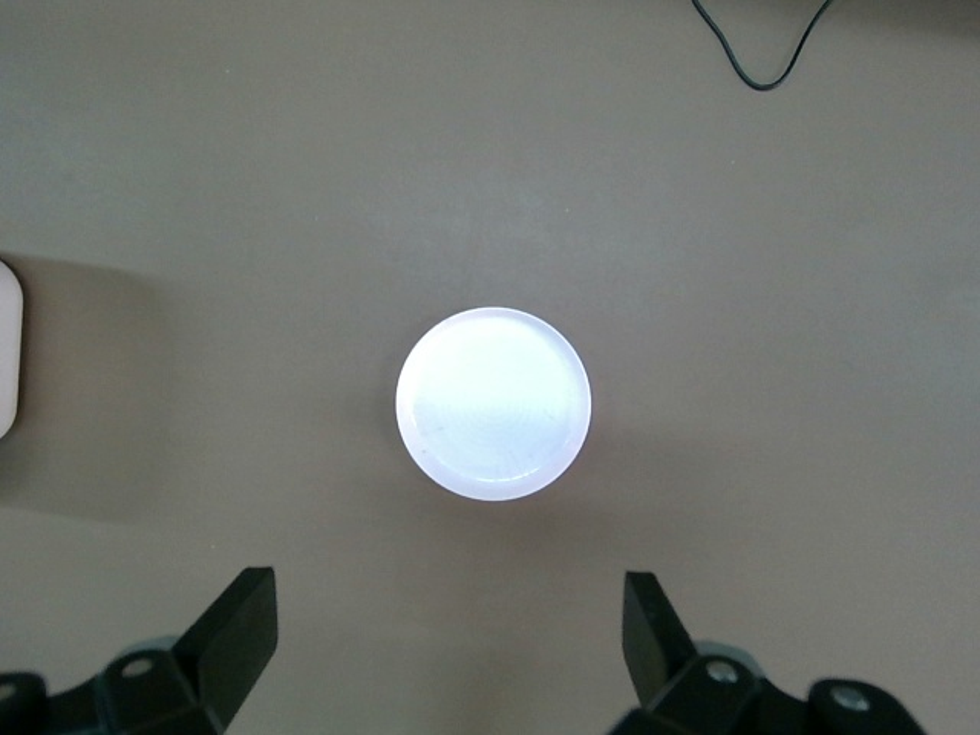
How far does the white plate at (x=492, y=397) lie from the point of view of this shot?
577 mm

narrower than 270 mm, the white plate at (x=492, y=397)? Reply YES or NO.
YES

